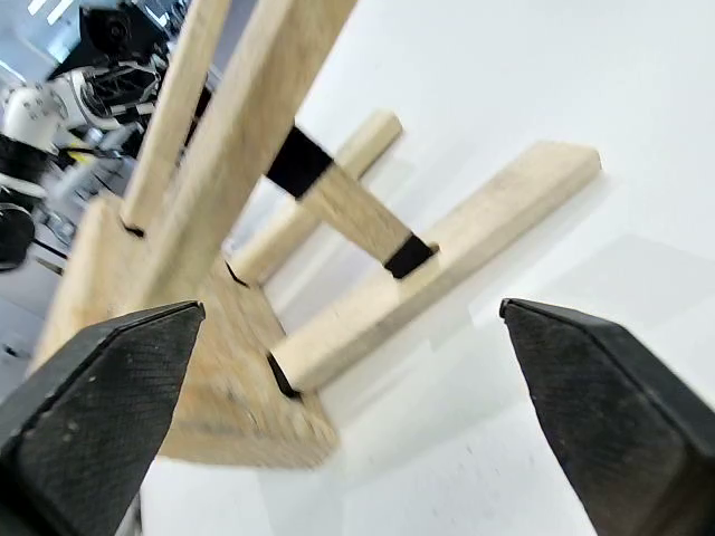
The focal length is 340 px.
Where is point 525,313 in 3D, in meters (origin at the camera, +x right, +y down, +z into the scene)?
(0.044, 0.007, 0.088)

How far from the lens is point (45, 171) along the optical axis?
1.405 feet

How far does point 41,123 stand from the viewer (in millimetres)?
402

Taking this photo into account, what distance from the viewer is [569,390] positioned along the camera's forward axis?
71mm

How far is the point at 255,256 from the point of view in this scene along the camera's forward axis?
350 mm

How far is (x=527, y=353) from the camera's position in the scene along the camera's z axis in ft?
0.287

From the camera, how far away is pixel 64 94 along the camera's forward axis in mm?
414

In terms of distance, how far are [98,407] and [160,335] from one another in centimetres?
2.3

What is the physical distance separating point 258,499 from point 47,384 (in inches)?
8.59

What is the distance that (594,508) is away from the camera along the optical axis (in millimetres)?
64

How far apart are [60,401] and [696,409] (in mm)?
98

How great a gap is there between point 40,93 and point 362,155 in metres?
0.405

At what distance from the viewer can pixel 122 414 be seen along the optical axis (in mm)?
65

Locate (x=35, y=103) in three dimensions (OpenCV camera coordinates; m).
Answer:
(-0.380, -0.219, 0.395)

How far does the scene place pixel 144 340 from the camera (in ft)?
0.241

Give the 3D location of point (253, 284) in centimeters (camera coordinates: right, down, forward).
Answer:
(-10.6, -0.3, 35.3)

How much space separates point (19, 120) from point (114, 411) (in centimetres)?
52.3
